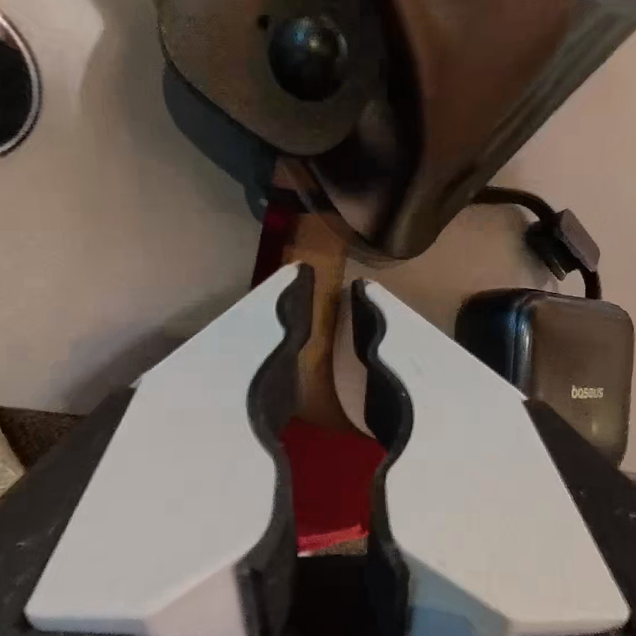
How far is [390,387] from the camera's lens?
102 mm

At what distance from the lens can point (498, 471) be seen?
0.080 meters

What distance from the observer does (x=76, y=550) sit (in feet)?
0.234

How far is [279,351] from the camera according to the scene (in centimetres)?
10.5

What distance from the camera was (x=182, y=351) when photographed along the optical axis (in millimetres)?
105

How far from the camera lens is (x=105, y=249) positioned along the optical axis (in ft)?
0.465

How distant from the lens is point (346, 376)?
15.9cm
